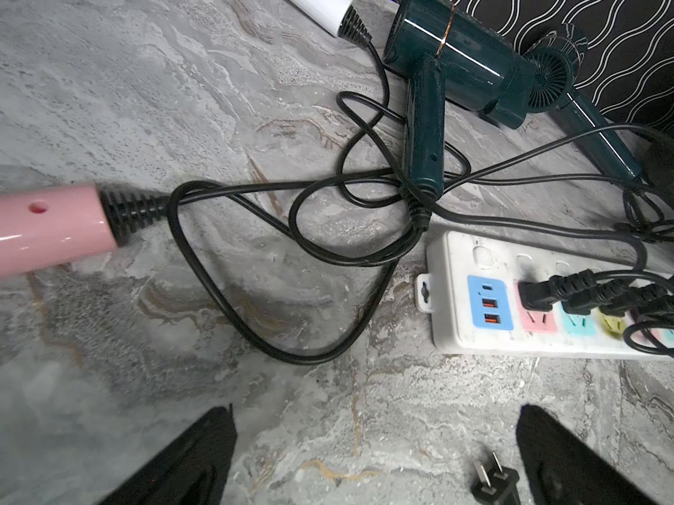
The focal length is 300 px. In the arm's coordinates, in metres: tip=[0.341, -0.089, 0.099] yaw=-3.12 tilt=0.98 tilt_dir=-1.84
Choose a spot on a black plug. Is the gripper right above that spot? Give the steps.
Black plug: at (496, 494)
Going straight down, the gripper lands at: (315, 419)
Offset right in the picture ≈ 0.107 m
Offset up in the picture ≈ -0.038 m
Picture right, in the arm's axes = (cos(yaw), sin(yaw)) = (cos(-3.12), sin(-3.12)) = (-1.000, -0.022)
Picture up, in the arm's axes = (-sin(yaw), cos(yaw)) = (0.022, -1.000)
Move = offset right × picture right + offset up × picture up = 0.107 × (-1.000, -0.022) + (-0.038) × (0.022, -1.000) = (-0.108, 0.036) m
Goal = tip + move = (0.341, -0.089) + (-0.108, 0.036) = (0.233, -0.053) m
Length of the move = √((-0.108)² + 0.036²) = 0.114 m
Lined up (within 0.02 m)? 0.114 ≥ 0.02, so no
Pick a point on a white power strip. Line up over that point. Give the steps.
White power strip: at (466, 290)
Going straight down, the gripper lands at: (315, 419)
Offset right in the picture ≈ 0.090 m
Offset up in the picture ≈ 0.072 m
Picture right, in the arm's axes = (cos(yaw), sin(yaw)) = (cos(-3.12), sin(-3.12)) = (-1.000, -0.022)
Picture up, in the arm's axes = (-sin(yaw), cos(yaw)) = (0.022, -1.000)
Move = offset right × picture right + offset up × picture up = 0.090 × (-1.000, -0.022) + 0.072 × (0.022, -1.000) = (-0.088, -0.074) m
Goal = tip + move = (0.341, -0.089) + (-0.088, -0.074) = (0.253, -0.163) m
Length of the move = √((-0.088)² + (-0.074)²) = 0.115 m
Lined up already (within 0.02 m)? 0.115 ≥ 0.02, so no
